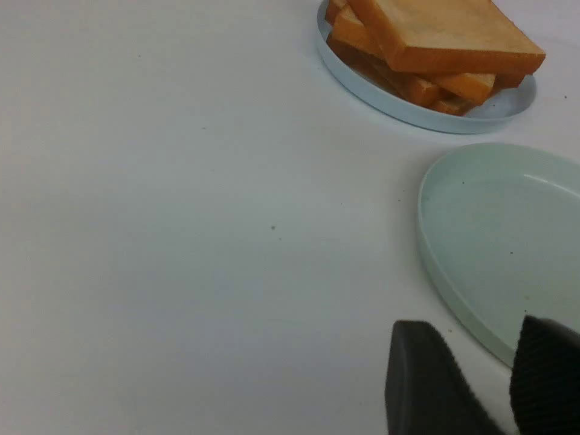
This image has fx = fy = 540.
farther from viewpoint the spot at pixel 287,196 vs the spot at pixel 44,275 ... The spot at pixel 287,196
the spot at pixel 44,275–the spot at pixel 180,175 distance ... 9 centimeters
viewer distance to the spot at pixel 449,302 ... 28 centimeters
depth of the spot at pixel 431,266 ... 29 centimeters
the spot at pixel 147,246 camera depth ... 26 centimeters
